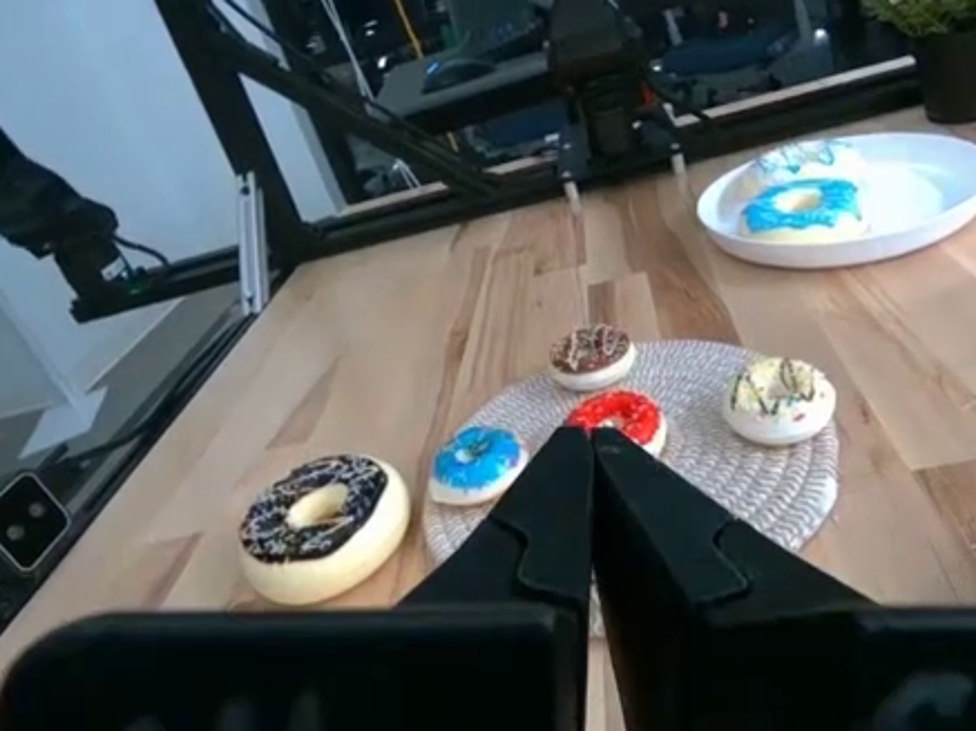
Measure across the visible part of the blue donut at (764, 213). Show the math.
Real span ≈ 7.1 cm
Opposite edges: (744, 207), (858, 201)
Span in pixels = sqrt((858 - 744)^2 + (207 - 201)^2) = 114 px
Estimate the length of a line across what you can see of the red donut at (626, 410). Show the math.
Real span ≈ 3.9 cm
Opposite edges: (582, 403), (660, 424)
Span in pixels = sqrt((660 - 582)^2 + (424 - 403)^2) = 81 px
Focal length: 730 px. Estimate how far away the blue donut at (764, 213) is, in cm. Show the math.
Distance = focal length * real span / span in pixels = 730 * 7.1 / 114 = 45.5 cm
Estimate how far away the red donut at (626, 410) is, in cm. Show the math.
Distance = focal length * real span / span in pixels = 730 * 3.9 / 81 = 35.1 cm
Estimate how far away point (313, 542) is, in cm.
31.9
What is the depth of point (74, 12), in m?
2.717
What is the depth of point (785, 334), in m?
0.404
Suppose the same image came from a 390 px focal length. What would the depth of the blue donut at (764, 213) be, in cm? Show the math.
Distance = focal length * real span / span in pixels = 390 * 7.1 / 114 = 24.3 cm
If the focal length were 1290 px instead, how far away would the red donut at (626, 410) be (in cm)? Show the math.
Distance = focal length * real span / span in pixels = 1290 * 3.9 / 81 = 62.1 cm
